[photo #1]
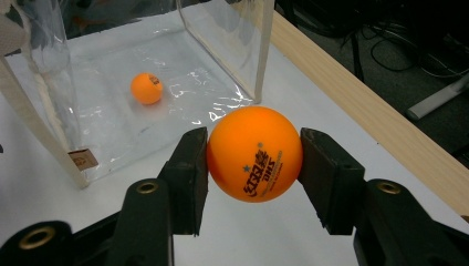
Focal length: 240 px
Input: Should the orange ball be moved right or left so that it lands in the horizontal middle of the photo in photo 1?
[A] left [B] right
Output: [B] right
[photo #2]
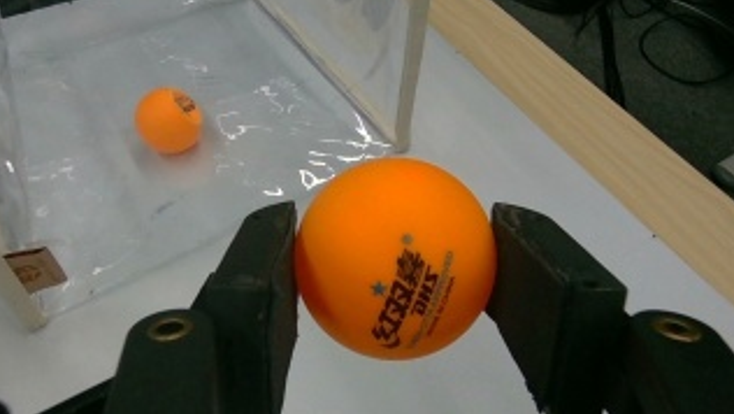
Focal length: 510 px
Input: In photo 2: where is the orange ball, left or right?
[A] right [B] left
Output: [B] left
